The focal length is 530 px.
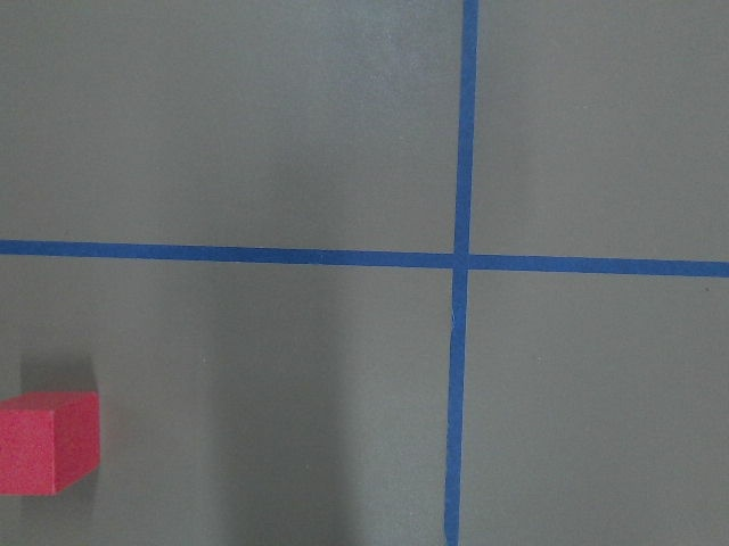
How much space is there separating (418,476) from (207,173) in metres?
0.251

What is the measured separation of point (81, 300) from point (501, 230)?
0.291 meters

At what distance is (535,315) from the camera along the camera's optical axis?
1.155 feet

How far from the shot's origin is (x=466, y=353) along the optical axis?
0.354 m

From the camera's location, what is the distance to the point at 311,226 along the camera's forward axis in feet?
1.168

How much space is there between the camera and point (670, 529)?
351mm

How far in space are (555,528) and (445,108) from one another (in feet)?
0.959

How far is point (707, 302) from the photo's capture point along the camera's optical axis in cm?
34.8

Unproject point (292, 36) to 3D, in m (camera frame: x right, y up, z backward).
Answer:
(-0.049, 0.158, -0.355)

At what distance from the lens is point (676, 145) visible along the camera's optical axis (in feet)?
1.138

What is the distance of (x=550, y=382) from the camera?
13.87 inches

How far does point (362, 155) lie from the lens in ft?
1.162

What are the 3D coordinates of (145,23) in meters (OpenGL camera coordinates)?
(-0.150, 0.169, -0.358)

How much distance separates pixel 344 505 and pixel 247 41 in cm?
32.2

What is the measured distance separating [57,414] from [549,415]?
31.2cm

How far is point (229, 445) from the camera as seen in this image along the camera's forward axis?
1.180 feet

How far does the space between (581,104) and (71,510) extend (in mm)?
445

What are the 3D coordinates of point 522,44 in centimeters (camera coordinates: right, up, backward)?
(10.5, 15.1, -35.0)
